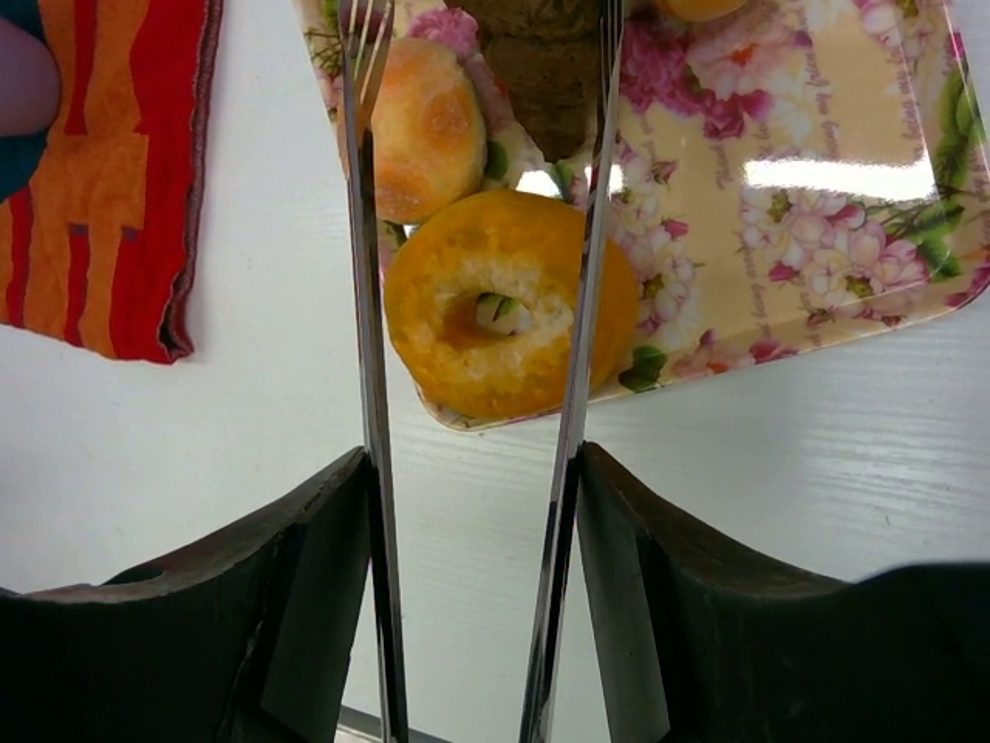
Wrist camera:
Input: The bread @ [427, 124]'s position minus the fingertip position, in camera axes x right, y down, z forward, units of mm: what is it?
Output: [-20, -109, 69]
